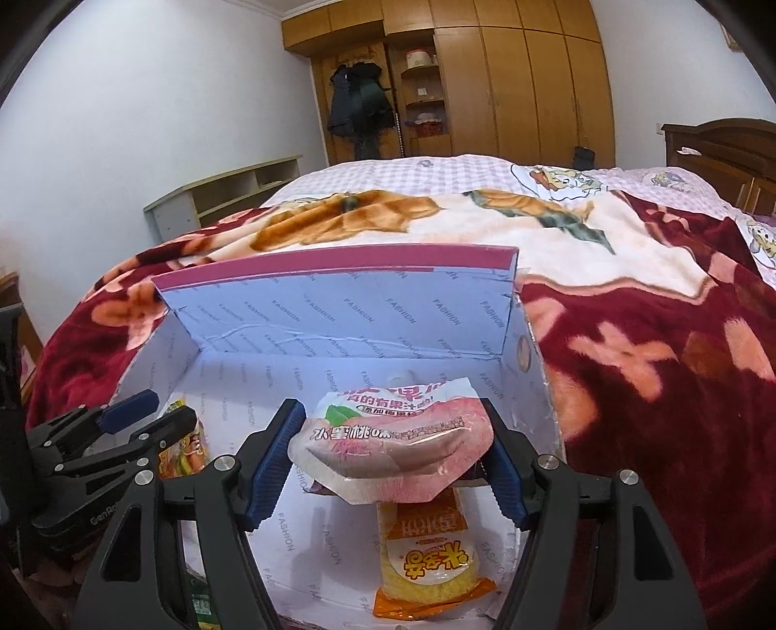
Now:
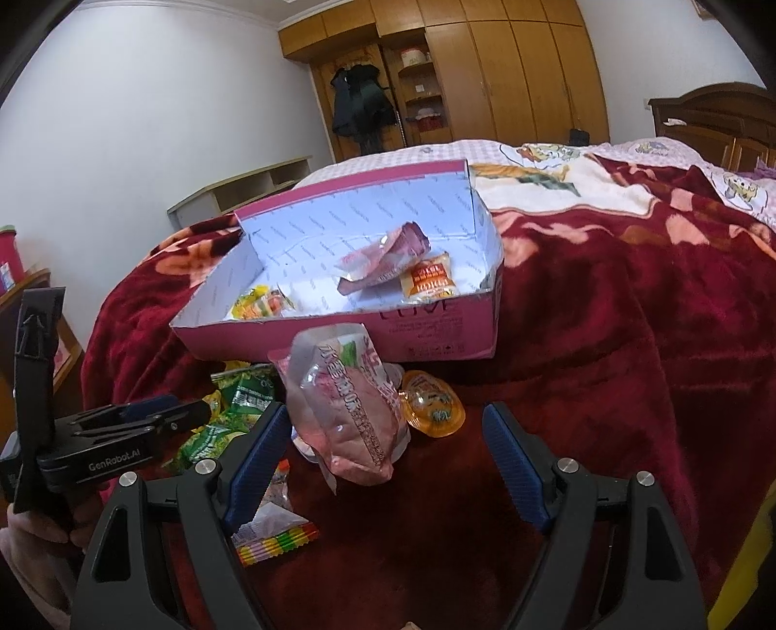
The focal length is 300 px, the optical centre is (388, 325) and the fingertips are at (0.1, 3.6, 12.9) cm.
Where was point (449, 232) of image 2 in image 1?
[462, 350]
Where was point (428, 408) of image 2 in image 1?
out of view
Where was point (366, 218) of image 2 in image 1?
[331, 317]
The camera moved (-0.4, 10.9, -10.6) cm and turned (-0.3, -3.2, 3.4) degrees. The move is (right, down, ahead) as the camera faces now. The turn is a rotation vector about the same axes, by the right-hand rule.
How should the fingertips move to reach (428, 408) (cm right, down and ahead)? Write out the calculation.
Same point in image 1: out of view, so can't triangulate
Depth: about 15.9 cm
Right of the camera = (x - centre x) * depth / focal length = (428 - 388) * 15.9 / 300 = 2.1 cm
Down from the camera = (y - centre y) * depth / focal length = (408 - 325) * 15.9 / 300 = 4.4 cm
Offset = (right, down, depth) - fingertips = (2.1, 4.4, 15.9) - (0.1, 3.6, 12.9) = (2.0, 0.8, 3.0) cm
Would closing now pinch that exact spot? no
